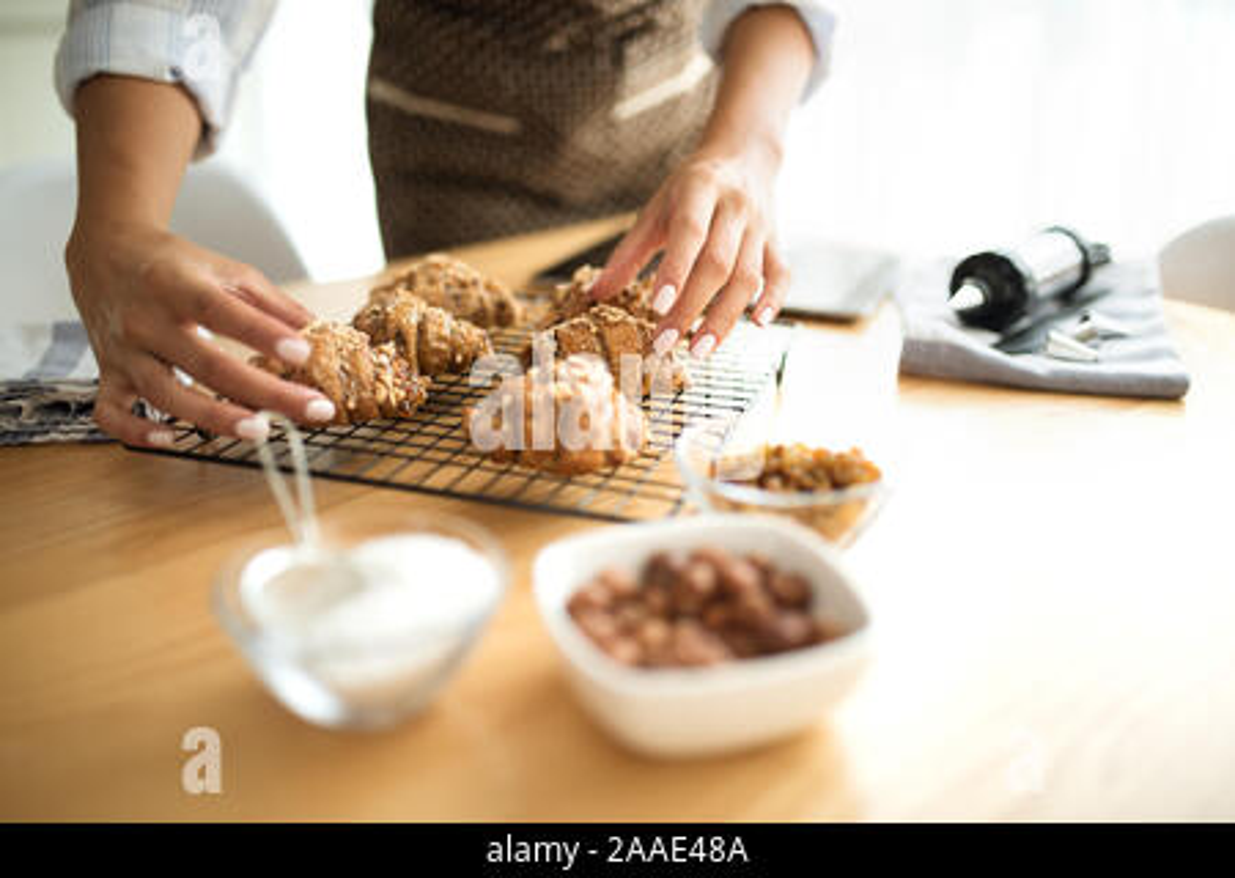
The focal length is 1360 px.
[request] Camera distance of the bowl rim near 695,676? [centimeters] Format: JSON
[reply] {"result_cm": 47.6}
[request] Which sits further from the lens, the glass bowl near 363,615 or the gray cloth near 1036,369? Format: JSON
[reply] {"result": "gray cloth"}
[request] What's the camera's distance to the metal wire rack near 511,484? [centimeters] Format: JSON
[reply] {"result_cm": 70.7}
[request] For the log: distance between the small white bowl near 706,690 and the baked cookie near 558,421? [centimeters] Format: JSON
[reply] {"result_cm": 24.0}
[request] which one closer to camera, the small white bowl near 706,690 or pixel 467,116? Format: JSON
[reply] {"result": "small white bowl near 706,690"}
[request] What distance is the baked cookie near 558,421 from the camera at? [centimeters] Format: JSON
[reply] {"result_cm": 68.5}
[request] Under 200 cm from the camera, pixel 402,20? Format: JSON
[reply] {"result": true}
